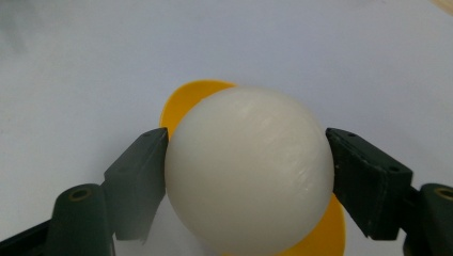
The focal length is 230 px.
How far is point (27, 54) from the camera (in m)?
0.251
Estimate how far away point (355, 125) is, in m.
0.188
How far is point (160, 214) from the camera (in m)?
0.171
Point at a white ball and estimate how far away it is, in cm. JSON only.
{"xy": [249, 162], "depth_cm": 7.4}
